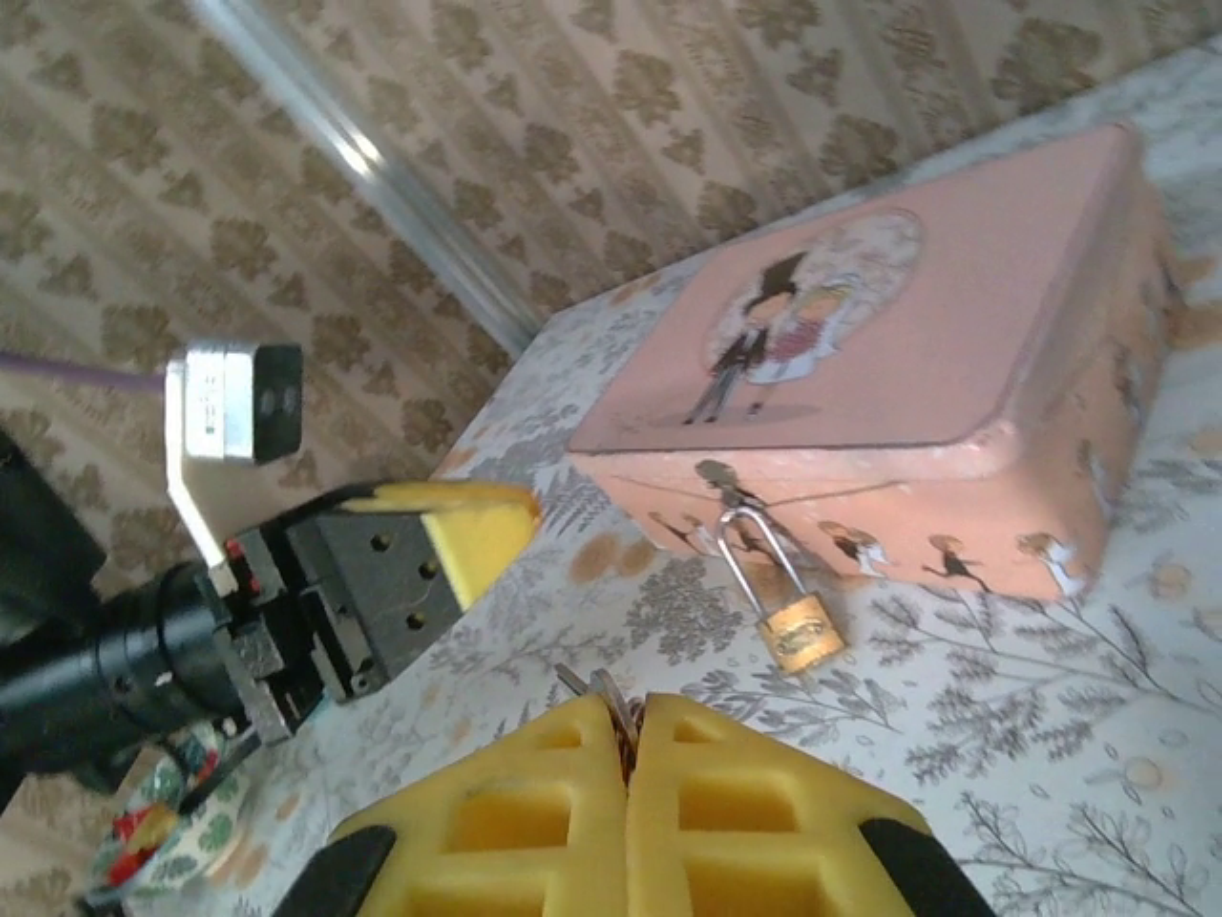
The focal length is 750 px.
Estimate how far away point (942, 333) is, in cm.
27.0
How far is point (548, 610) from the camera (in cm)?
47.1
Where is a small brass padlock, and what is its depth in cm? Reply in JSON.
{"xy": [804, 629], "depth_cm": 30.4}
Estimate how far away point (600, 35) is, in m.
0.64
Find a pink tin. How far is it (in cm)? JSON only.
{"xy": [898, 363], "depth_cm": 27.4}
